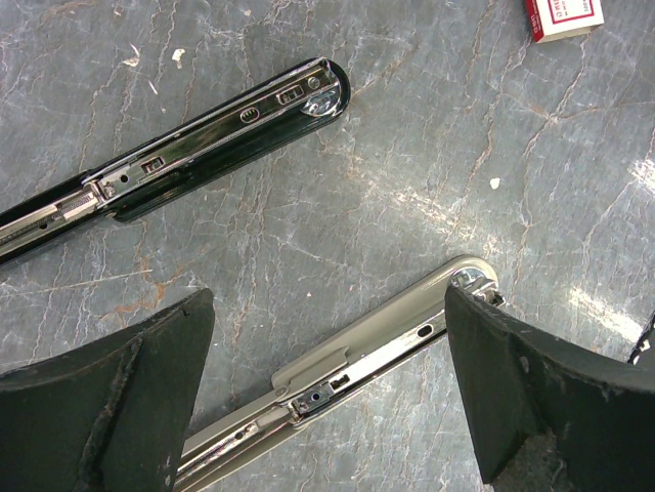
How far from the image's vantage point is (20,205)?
0.200m

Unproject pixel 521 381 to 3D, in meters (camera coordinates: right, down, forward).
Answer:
(0.042, 0.030, 0.089)

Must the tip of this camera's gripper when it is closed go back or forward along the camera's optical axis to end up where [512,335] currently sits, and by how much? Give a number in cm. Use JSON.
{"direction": "back", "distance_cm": 5.3}

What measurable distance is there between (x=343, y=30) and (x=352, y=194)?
3.78 inches

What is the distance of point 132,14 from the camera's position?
0.719 ft

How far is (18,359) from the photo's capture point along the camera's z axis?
0.226 metres

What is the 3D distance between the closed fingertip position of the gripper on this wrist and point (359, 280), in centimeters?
10.0

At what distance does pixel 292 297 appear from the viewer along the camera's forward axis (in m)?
0.243

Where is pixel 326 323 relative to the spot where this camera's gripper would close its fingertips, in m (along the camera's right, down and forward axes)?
(-0.002, 0.027, 0.098)

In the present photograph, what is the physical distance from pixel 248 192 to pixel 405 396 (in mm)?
162

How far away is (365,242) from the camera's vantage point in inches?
9.69

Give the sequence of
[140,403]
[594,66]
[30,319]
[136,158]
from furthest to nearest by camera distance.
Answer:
[594,66]
[30,319]
[136,158]
[140,403]

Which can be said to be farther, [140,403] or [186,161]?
[186,161]

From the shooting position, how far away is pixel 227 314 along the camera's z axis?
0.239 m

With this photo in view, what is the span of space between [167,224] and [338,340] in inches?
4.75

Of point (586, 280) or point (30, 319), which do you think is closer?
point (30, 319)

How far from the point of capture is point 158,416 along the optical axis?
4.02 inches

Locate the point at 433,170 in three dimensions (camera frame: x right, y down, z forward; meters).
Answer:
(0.062, -0.047, 0.248)

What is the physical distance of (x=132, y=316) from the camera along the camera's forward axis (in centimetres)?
23.2

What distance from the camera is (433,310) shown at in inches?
9.06

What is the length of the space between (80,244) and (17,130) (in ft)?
0.226

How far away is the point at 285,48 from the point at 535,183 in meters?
0.177

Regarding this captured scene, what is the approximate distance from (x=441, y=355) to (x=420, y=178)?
0.371 feet

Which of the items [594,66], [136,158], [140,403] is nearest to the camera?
[140,403]

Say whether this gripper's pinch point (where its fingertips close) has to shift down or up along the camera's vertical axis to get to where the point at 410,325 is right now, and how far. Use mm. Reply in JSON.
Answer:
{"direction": "down", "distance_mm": 25}

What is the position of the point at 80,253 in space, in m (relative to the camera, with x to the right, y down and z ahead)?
(-0.144, 0.004, 0.225)

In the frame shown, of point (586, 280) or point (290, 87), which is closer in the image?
point (290, 87)
